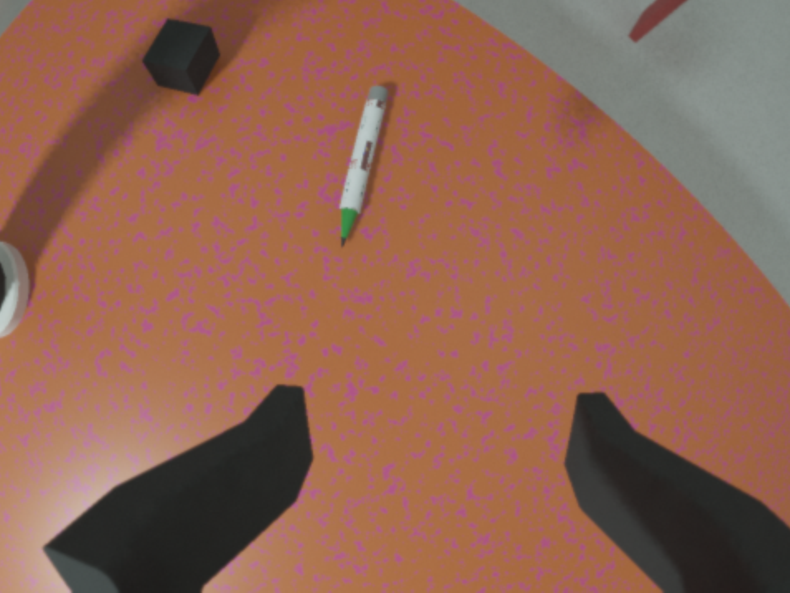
Q: You're trying to reach the marker at pixel (361, 159). Move left or right?
A: left
Q: How much reach is still needed along the approach axis to get level with the marker at pixel (361, 159)?
A: 279 mm
Q: gripper-frame offset to the spot at (229, 126)?
A: left 188 mm, up 102 mm and forward 280 mm
Q: What's the distance from the claw tips to the block at pixel (183, 57)?
A: 365 mm
